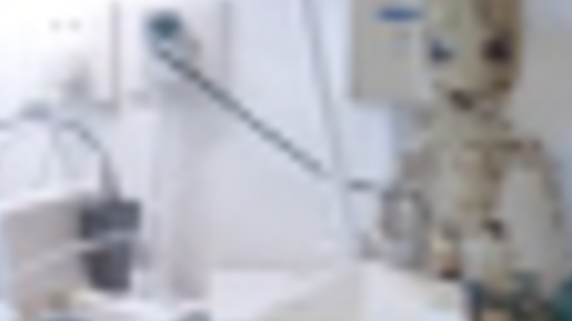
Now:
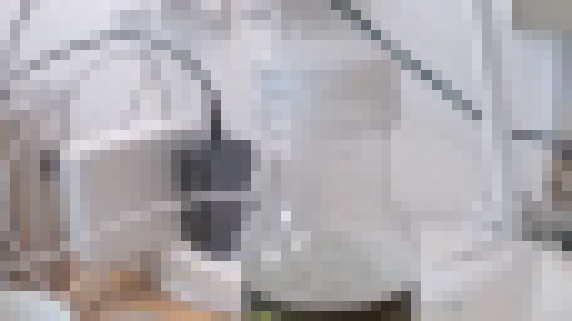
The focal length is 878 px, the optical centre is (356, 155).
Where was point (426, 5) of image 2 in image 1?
[277, 85]
